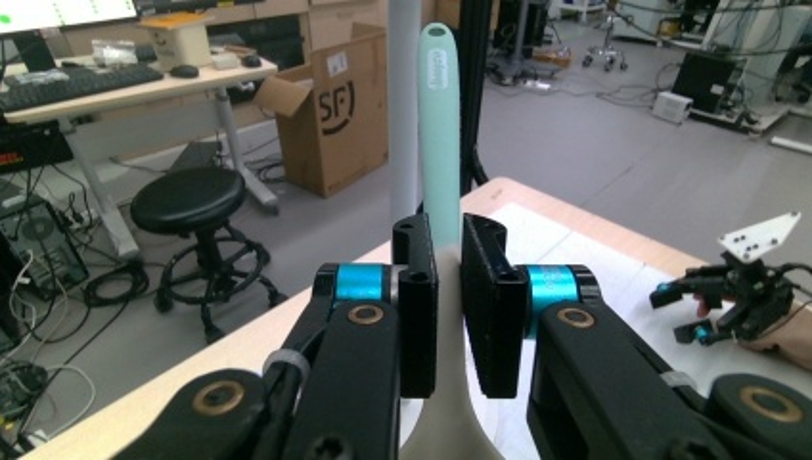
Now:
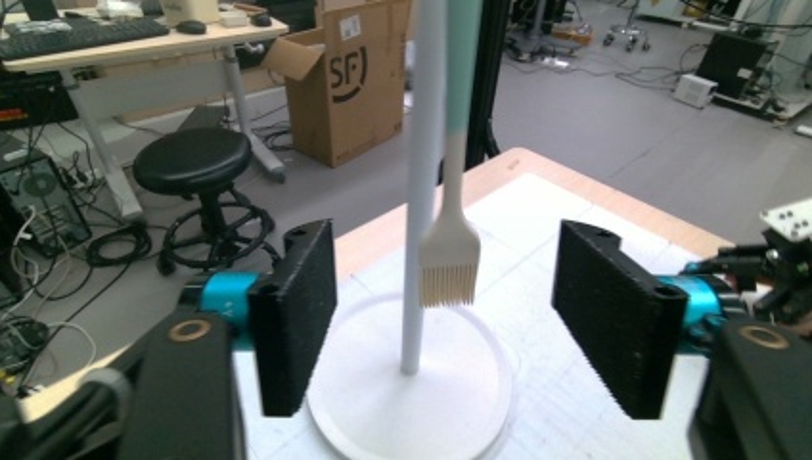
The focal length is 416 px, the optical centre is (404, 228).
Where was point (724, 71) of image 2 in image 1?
[698, 88]
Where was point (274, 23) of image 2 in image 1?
[264, 64]
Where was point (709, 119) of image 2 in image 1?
[687, 134]
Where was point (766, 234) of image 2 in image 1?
[725, 256]
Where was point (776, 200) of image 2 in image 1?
[753, 213]
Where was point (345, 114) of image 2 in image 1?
[335, 145]
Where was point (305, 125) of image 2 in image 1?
[297, 158]
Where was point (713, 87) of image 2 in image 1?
[689, 103]
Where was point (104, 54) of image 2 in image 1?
[101, 102]
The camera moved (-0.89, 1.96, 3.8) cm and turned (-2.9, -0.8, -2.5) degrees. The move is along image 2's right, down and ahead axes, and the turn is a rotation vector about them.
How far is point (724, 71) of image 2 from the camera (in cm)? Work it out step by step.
Same point in image 1: (698, 88)
Lens distortion: small
Without the rotation = (698, 88) rotated by (2.9, 0.8, 2.5) degrees = (719, 76)
Disparity in x = 719 - 724 = -5 px, too small to triangulate
Depth by eye ~ 265.6 cm
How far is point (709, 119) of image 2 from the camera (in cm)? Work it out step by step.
Same point in image 1: (687, 134)
Lens distortion: small
Without the rotation = (687, 134) rotated by (2.9, 0.8, 2.5) degrees = (704, 123)
Disparity in x = 704 - 709 = -5 px, too small to triangulate
Depth by eye ~ 256.4 cm
